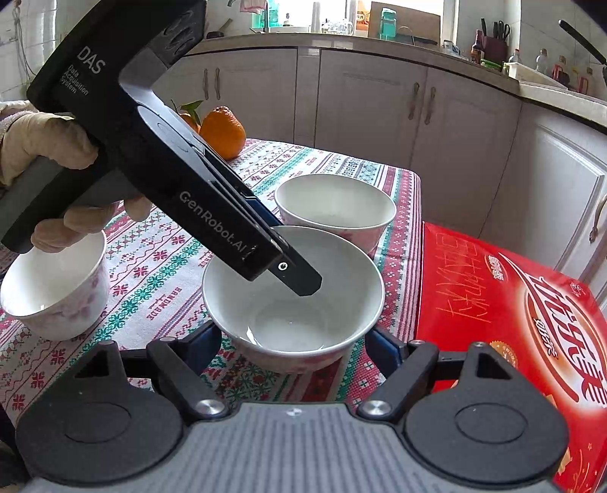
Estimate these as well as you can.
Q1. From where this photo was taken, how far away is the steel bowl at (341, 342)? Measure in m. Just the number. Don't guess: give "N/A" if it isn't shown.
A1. N/A

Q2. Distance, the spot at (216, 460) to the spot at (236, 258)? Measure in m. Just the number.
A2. 0.080

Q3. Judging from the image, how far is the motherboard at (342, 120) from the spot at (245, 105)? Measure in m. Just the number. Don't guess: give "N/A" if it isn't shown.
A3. N/A

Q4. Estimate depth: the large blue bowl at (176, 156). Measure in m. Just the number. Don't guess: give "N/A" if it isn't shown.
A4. N/A

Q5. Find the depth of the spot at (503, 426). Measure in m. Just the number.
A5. 0.039

